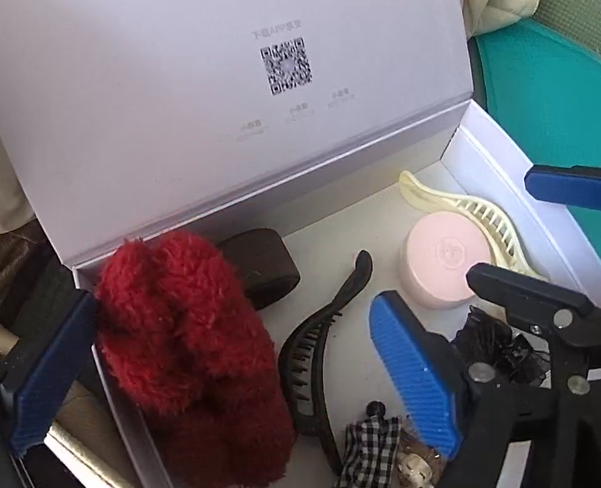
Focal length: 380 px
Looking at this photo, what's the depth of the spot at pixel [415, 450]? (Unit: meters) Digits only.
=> 0.175
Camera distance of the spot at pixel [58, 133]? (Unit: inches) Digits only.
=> 5.1
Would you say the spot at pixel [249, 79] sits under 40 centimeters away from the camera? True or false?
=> True.
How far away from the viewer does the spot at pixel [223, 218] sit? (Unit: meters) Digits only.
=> 0.185
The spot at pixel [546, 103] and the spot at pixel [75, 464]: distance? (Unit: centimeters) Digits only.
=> 45.7
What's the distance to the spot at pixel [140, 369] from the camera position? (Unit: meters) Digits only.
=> 0.127
